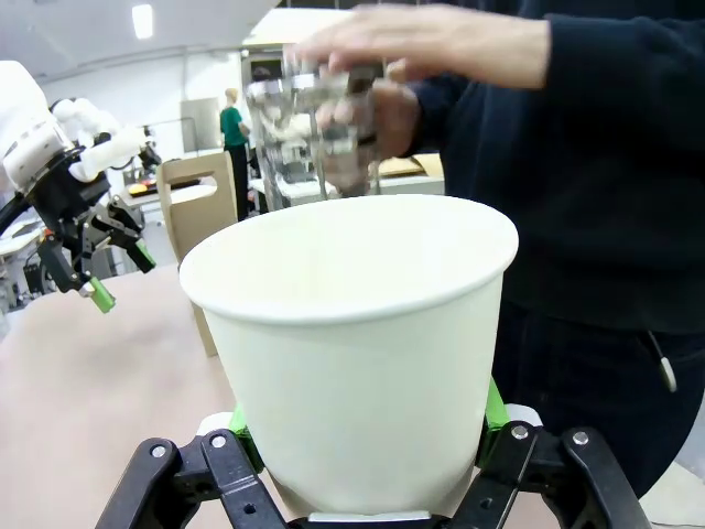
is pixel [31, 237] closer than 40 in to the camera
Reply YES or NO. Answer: NO.
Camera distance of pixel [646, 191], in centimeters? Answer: 21.5 cm.
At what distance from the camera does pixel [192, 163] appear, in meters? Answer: 0.458 m.
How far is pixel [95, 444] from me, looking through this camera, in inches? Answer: 11.9 in.
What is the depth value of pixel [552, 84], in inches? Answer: 8.0 in.
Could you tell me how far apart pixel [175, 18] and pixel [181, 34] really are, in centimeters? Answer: 78.1 cm.
